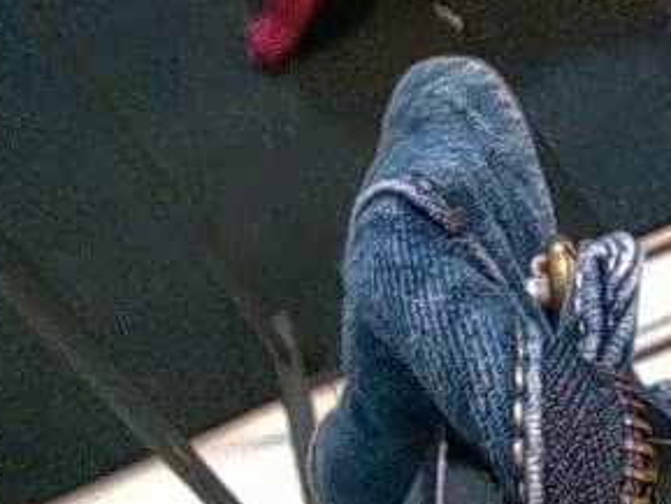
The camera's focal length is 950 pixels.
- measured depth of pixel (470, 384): 0.085 metres
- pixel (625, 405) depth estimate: 0.082 metres
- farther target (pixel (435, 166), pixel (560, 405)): Pixel (435, 166)
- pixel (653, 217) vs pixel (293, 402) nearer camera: Pixel (293, 402)
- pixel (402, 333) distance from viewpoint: 0.095 metres
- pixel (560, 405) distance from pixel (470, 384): 0.008 metres
